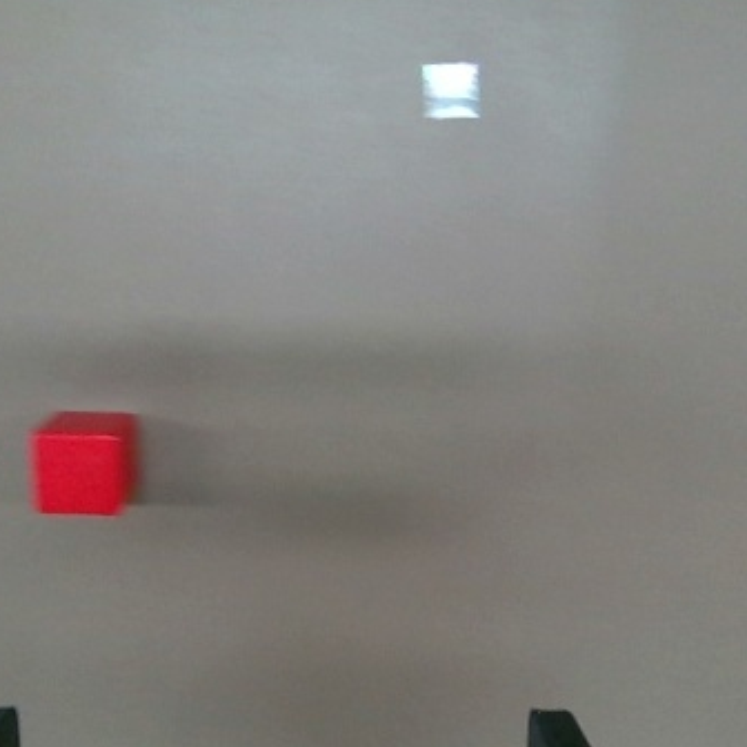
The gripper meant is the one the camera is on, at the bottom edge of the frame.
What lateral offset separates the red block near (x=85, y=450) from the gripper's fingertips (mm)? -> 129 to the left
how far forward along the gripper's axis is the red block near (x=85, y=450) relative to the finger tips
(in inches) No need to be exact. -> 13
